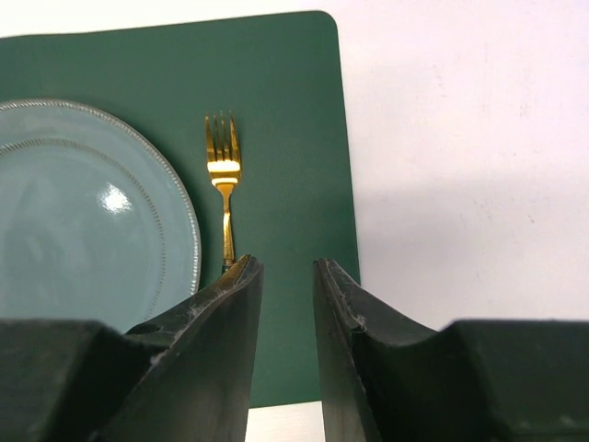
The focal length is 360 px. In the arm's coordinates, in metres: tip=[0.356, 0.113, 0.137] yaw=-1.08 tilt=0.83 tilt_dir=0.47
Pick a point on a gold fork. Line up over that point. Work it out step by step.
Gold fork: at (224, 160)
Where the gripper would land: (286, 235)
Gap right in the image ~ -0.047 m
Gap up in the image ~ 0.057 m
Image right, in the arm's axes = (cos(yaw), sin(yaw)) = (cos(-1.08), sin(-1.08)) = (0.471, -0.882)
Image up, in the arm's axes = (-sin(yaw), cos(yaw)) = (0.882, 0.471)
Move = gap right * image right + gap up * image up = -0.047 * (0.471, -0.882) + 0.057 * (0.882, 0.471) = (0.028, 0.068) m
Goal = tip + move = (0.356, 0.113) + (0.028, 0.068) = (0.384, 0.181) m
Length of the move = sqrt(0.028**2 + 0.068**2) = 0.074 m
Lined up before moving (within 0.02 m)? 0.074 >= 0.02, so no
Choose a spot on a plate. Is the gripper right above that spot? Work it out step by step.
Plate: at (101, 241)
Where the gripper would land: (286, 235)
Gap right in the image ~ -0.139 m
Gap up in the image ~ -0.004 m
Image right, in the arm's axes = (cos(yaw), sin(yaw)) = (cos(-1.08), sin(-1.08)) = (0.471, -0.882)
Image up, in the arm's axes = (-sin(yaw), cos(yaw)) = (0.882, 0.471)
Move = gap right * image right + gap up * image up = -0.139 * (0.471, -0.882) + (-0.004) * (0.882, 0.471) = (-0.069, 0.121) m
Goal = tip + move = (0.356, 0.113) + (-0.069, 0.121) = (0.287, 0.234) m
Length of the move = sqrt((-0.069)**2 + 0.121**2) = 0.139 m
Lined up (within 0.02 m)? 0.139 >= 0.02, so no
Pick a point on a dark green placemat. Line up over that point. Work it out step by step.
Dark green placemat: at (269, 68)
Where the gripper would land: (286, 235)
Gap right in the image ~ -0.014 m
Gap up in the image ~ 0.127 m
Image right, in the arm's axes = (cos(yaw), sin(yaw)) = (cos(-1.08), sin(-1.08)) = (0.471, -0.882)
Image up, in the arm's axes = (-sin(yaw), cos(yaw)) = (0.882, 0.471)
Move = gap right * image right + gap up * image up = -0.014 * (0.471, -0.882) + 0.127 * (0.882, 0.471) = (0.105, 0.072) m
Goal = tip + move = (0.356, 0.113) + (0.105, 0.072) = (0.461, 0.185) m
Length of the move = sqrt(0.105**2 + 0.072**2) = 0.127 m
Lined up before moving (within 0.02 m)? 0.127 >= 0.02, so no
